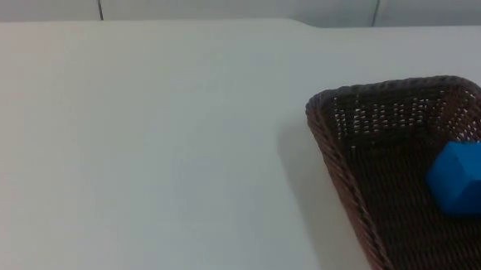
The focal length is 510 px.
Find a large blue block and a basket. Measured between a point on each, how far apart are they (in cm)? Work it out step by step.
Large blue block: at (460, 178), depth ≈ 46.9 cm
Basket: at (356, 207), depth ≈ 43.3 cm
Gap in the image plane ≈ 10.7 cm
Depth gap = 46.9 - 43.3 = 3.6 cm
Straight-line distance = sqrt(gap in the image plane^2 + depth gap^2) = sqrt(10.7^2 + 3.6^2) = 11.3 cm
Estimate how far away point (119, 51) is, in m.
0.682
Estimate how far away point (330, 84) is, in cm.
65.1
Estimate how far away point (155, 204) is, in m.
0.510
